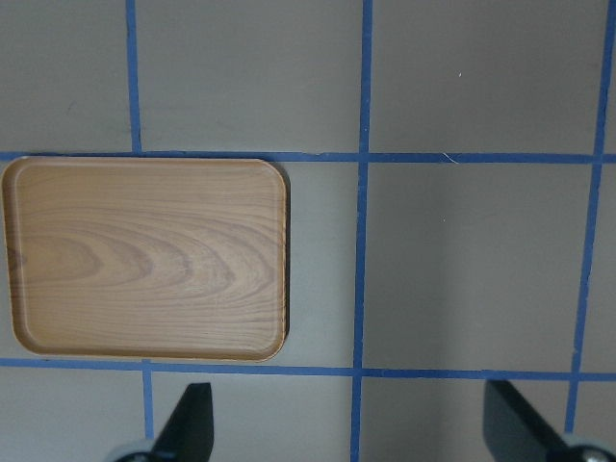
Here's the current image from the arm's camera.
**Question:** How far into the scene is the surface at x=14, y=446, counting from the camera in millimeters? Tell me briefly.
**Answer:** Somewhere near 535mm.

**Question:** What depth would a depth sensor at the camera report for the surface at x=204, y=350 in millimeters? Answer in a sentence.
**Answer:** I'd say 508mm.

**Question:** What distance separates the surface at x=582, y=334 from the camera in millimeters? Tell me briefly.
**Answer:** Around 490mm.

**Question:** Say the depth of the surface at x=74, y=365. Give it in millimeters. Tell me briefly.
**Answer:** Around 517mm.

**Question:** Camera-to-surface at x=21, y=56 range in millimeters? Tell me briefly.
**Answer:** Close to 469mm.

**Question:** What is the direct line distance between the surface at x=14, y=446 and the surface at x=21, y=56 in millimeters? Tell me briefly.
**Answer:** Somewhere around 452mm.

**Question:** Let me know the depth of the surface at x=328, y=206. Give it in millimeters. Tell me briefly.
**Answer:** Close to 480mm.

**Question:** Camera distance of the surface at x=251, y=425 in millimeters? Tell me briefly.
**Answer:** Maybe 520mm.

